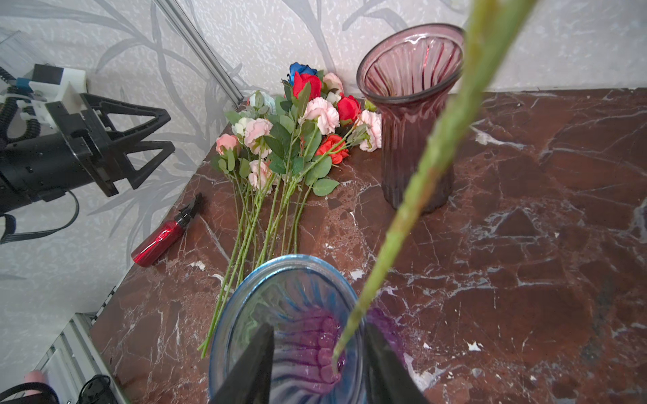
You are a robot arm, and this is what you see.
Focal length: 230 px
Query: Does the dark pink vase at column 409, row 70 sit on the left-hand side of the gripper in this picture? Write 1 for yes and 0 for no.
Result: 0
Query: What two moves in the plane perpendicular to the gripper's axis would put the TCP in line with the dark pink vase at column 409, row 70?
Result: 0.106 m to the right, then 0.097 m up
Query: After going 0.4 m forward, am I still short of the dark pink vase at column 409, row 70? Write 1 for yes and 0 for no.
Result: 0
